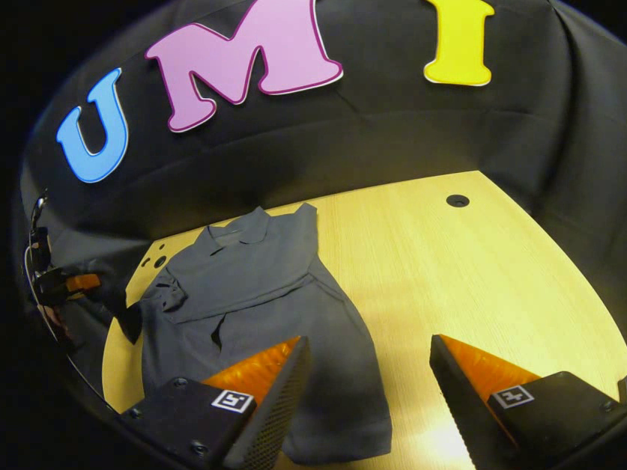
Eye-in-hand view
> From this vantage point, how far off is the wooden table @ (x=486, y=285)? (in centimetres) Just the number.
28.1
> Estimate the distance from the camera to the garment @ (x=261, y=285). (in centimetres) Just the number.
41.8
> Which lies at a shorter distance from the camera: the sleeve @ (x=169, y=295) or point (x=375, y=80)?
point (x=375, y=80)
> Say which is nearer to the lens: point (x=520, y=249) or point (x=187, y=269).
point (x=520, y=249)
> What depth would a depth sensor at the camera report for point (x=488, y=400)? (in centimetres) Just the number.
5.1
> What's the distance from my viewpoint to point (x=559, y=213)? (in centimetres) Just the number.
39.3
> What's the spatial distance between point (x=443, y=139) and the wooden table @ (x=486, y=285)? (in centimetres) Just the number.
38.3
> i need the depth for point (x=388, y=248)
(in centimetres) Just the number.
41.9
